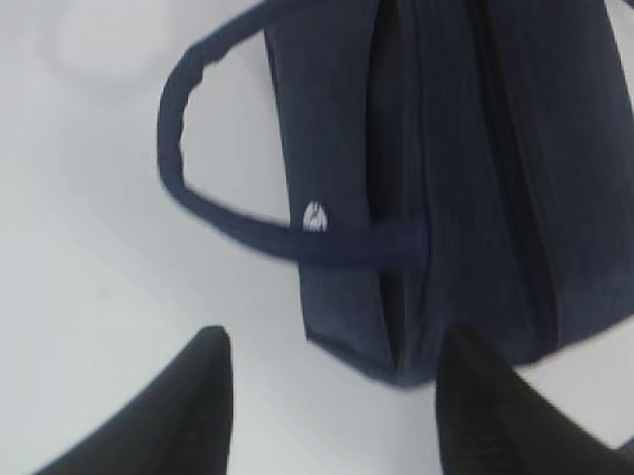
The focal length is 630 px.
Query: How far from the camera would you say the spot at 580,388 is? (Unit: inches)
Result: 17.2 inches
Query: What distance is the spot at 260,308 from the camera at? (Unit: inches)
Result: 17.1 inches
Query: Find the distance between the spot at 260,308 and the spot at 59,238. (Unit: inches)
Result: 5.6 inches
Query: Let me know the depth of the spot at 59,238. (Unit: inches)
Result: 17.0 inches
